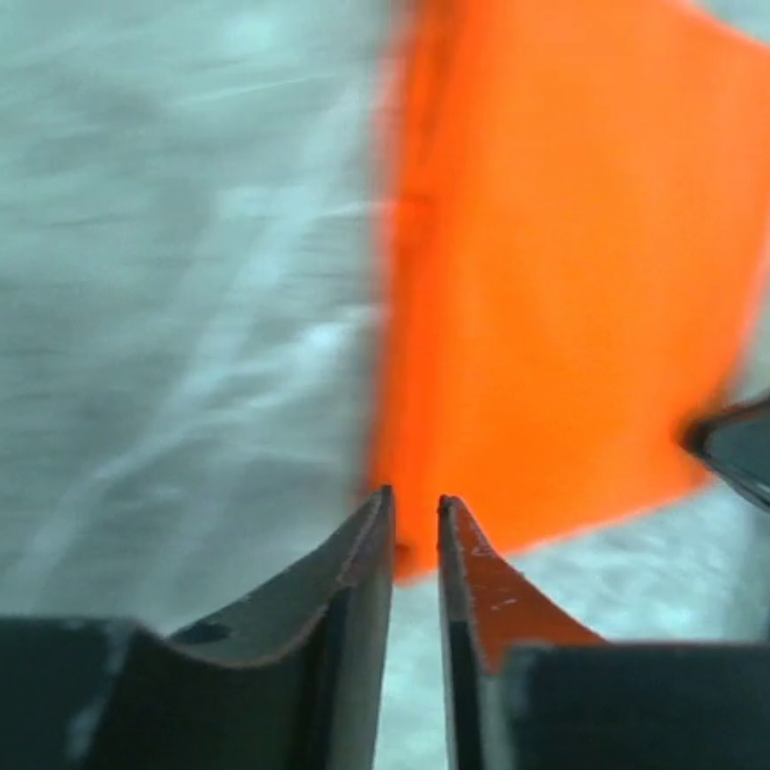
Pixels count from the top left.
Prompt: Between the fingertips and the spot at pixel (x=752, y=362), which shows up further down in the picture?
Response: The fingertips.

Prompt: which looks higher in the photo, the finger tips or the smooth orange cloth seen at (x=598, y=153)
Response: The smooth orange cloth seen at (x=598, y=153).

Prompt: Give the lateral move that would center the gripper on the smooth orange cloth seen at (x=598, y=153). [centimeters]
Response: 6.1 centimeters to the right.

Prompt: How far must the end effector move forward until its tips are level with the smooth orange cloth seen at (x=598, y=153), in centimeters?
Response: 15.8 centimeters.

